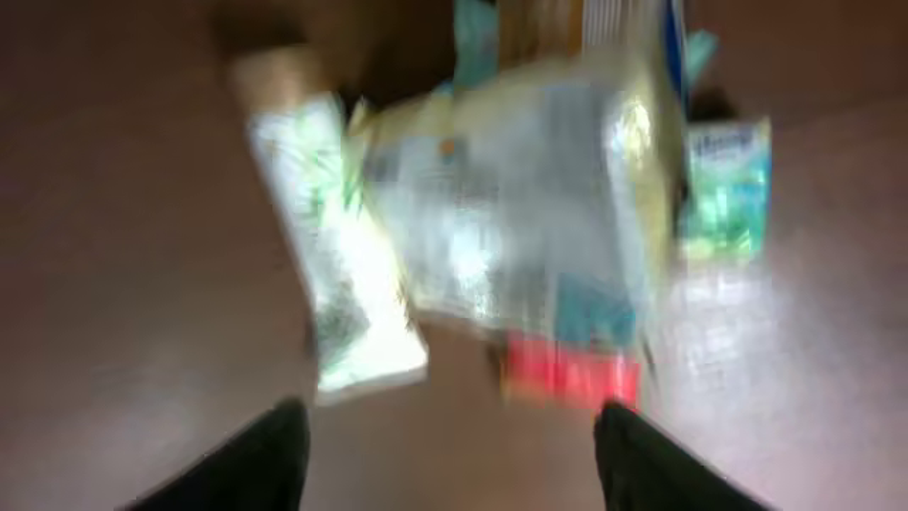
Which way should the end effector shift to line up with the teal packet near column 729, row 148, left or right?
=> Easy: right.
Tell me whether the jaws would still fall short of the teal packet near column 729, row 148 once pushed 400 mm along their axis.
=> No.
